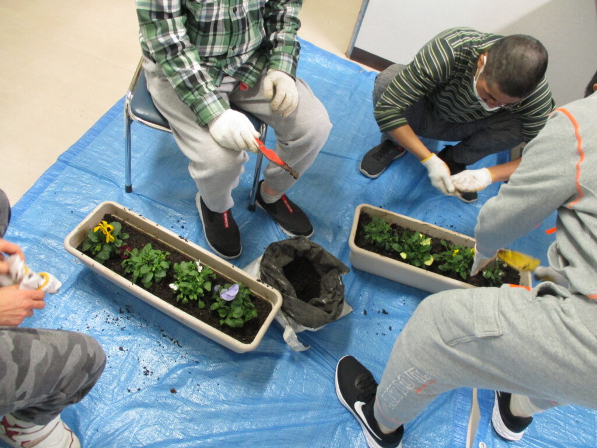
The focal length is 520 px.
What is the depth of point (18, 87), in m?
1.94
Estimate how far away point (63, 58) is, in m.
2.10
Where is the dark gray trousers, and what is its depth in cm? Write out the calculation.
Position in the image: (448, 130)
Endpoints: (373, 95), (512, 147)
Apparent span = sqrt((512 - 373)**2 + (147 - 95)**2) = 148 px
Real span ~ 51.9 cm
Depth = focal length * real span / apparent span = 520 * 51.9 / 148 = 182.4 cm
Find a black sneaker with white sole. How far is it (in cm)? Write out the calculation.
Position in the image: (221, 231)
Endpoints: (199, 197), (236, 256)
Apparent span = sqrt((236 - 199)**2 + (256 - 197)**2) = 70 px
Real span ~ 22.5 cm
Depth = focal length * real span / apparent span = 520 * 22.5 / 70 = 167.1 cm
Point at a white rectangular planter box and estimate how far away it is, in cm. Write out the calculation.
Position in the image: (183, 249)
Endpoints: (80, 223), (270, 323)
Apparent span = sqrt((270 - 80)**2 + (323 - 223)**2) = 215 px
Real span ~ 61.8 cm
Depth = focal length * real span / apparent span = 520 * 61.8 / 215 = 149.5 cm
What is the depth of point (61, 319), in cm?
147.2
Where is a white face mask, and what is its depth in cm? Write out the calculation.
Position in the image: (477, 93)
Endpoints: (485, 56), (488, 111)
Apparent span = sqrt((488 - 485)**2 + (111 - 56)**2) = 55 px
Real span ~ 16.2 cm
Depth = focal length * real span / apparent span = 520 * 16.2 / 55 = 153.2 cm
